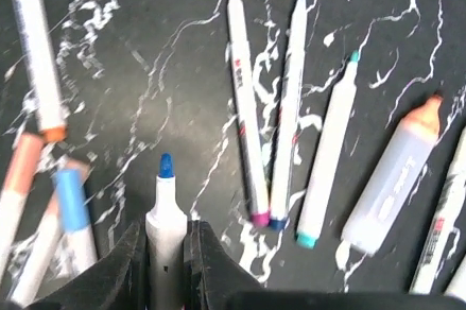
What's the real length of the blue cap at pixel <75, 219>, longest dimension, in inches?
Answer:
around 1.2 in
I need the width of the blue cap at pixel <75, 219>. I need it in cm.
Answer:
around 1.2 cm
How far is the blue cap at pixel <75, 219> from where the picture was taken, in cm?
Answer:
around 20.5 cm
